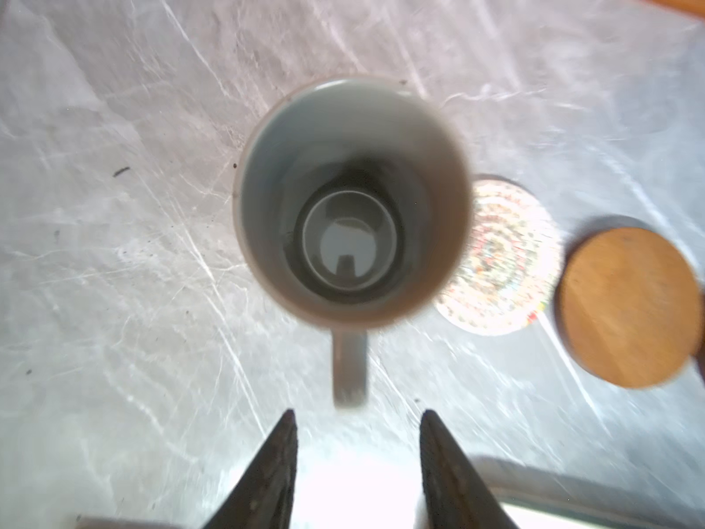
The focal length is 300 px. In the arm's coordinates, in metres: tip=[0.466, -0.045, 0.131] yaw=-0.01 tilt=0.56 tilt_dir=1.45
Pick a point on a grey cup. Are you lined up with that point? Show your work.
Grey cup: at (354, 215)
Where the gripper would land: (345, 352)
Offset right in the image ≈ 0.006 m
Offset up in the image ≈ 0.091 m
Image right, in the arm's axes = (cos(yaw), sin(yaw)) = (cos(-0.01), sin(-0.01)) = (1.000, -0.010)
Image up, in the arm's axes = (-sin(yaw), cos(yaw)) = (0.010, 1.000)
Move = offset right × image right + offset up × image up = 0.006 × (1.000, -0.010) + 0.091 × (0.010, 1.000) = (0.007, 0.091) m
Target = tip + move = (0.466, -0.045) + (0.007, 0.091) = (0.473, 0.046) m
Distance to move = √(0.007² + 0.091²) = 0.091 m
Lined up (within 0.02 m)? 0.091 ≥ 0.02, so no
